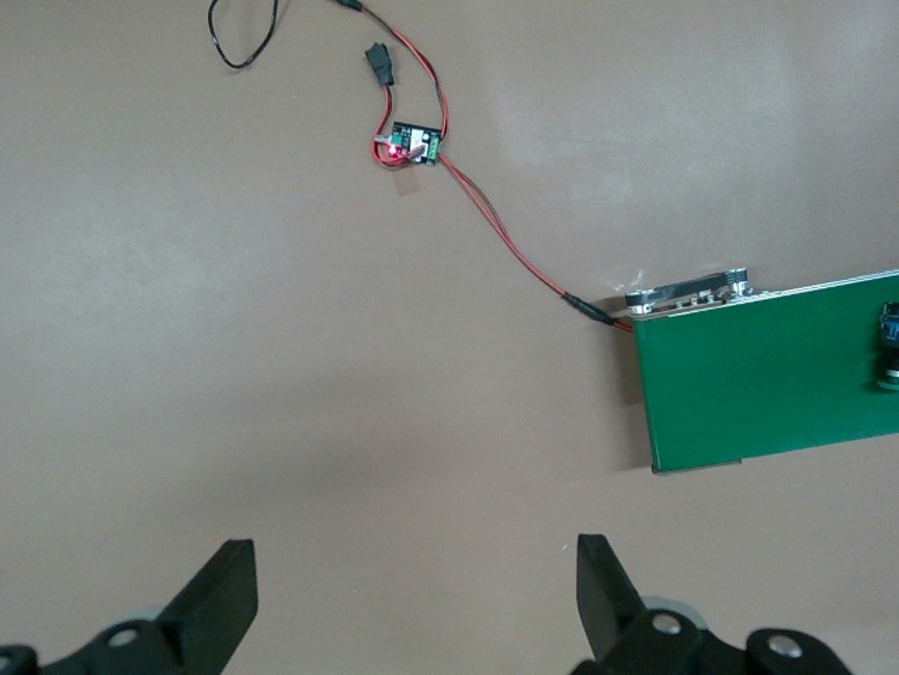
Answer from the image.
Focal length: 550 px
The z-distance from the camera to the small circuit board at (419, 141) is 0.542 m.
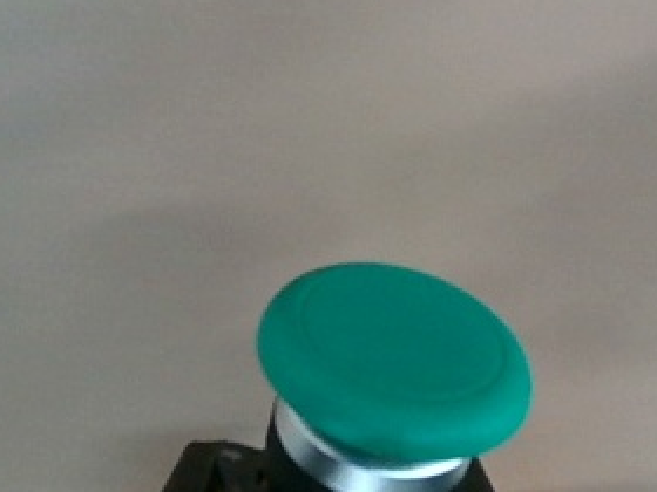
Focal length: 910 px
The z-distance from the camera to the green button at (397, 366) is 0.125 m.
